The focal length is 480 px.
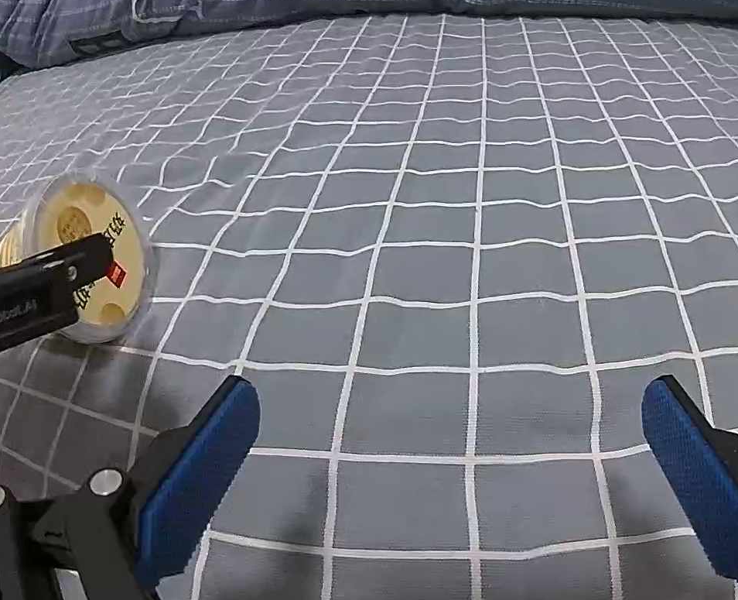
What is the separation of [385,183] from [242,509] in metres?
0.200

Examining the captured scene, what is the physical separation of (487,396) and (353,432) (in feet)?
0.173

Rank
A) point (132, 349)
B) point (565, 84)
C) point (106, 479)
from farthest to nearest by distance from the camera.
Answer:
point (565, 84), point (132, 349), point (106, 479)

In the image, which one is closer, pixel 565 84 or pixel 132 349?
pixel 132 349

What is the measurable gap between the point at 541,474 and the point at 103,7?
2.838 feet

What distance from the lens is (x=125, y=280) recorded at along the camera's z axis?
0.231 m

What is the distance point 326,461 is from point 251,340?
0.070 metres

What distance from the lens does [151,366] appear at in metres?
0.212

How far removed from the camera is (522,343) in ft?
0.623

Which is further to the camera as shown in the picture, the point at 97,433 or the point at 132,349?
the point at 132,349

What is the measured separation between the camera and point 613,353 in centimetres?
17.8

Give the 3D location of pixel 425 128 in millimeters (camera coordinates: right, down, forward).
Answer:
(39, -125, 330)

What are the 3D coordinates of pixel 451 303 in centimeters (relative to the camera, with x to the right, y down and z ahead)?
(3.6, 0.1, 21.0)

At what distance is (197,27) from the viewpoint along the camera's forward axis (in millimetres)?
604

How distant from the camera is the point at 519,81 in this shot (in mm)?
372

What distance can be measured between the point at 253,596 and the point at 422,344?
122mm

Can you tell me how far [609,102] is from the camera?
327 millimetres

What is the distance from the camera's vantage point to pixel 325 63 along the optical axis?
45.7cm

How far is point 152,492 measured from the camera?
74mm

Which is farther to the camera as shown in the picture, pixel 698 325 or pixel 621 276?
pixel 621 276

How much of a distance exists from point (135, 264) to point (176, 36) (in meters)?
0.583

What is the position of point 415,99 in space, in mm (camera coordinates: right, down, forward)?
(35, -165, 369)

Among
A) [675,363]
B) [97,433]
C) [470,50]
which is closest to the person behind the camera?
[675,363]
